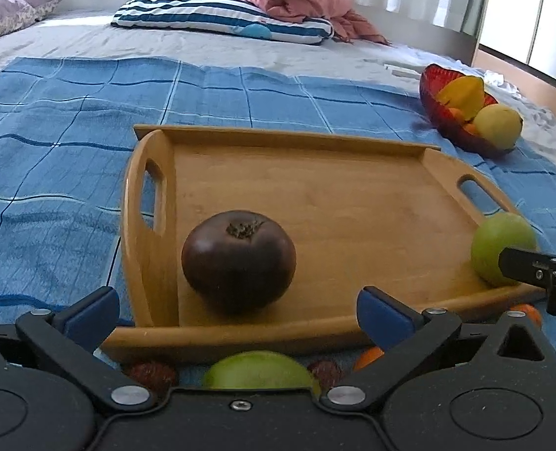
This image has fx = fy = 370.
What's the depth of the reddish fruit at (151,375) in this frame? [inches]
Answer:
6.3 inches, roughly.
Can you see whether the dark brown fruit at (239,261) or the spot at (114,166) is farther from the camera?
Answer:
The spot at (114,166) is further.
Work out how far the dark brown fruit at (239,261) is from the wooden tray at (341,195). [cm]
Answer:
Best guess: 17.8 centimetres.
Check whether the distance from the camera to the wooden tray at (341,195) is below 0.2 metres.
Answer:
no
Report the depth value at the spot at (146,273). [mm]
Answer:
197 millimetres.
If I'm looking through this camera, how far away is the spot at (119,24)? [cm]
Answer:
It's roughly 95.0 centimetres from the lens.
